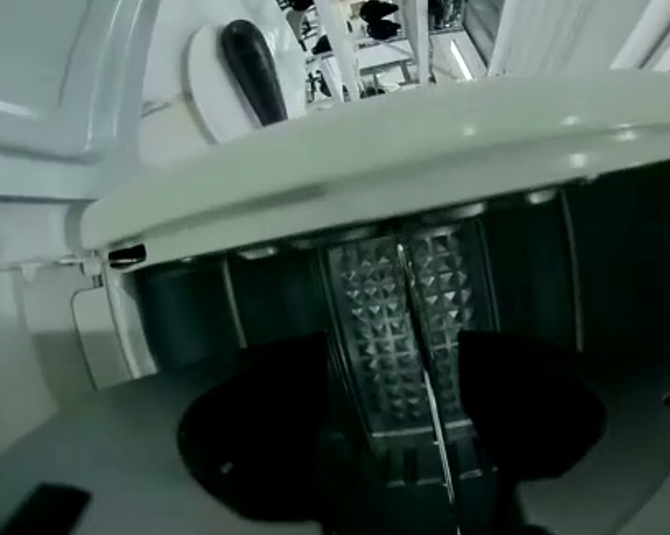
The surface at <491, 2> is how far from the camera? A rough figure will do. 64 cm
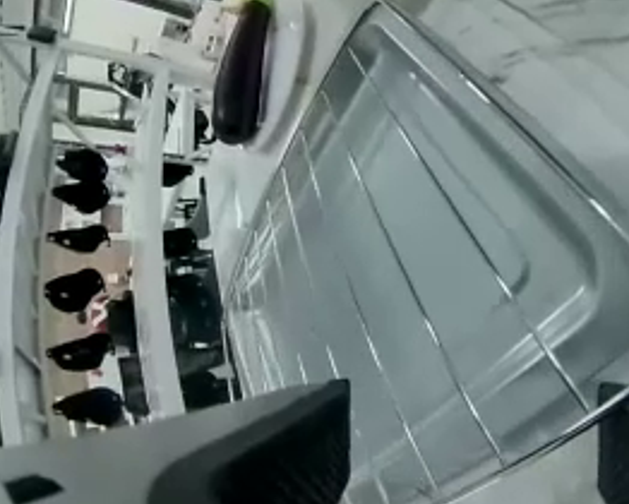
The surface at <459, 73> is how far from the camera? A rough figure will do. 15 cm
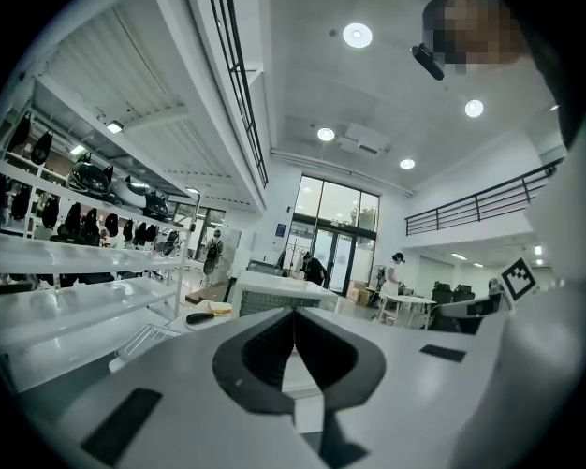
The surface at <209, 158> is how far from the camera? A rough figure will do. 246 cm
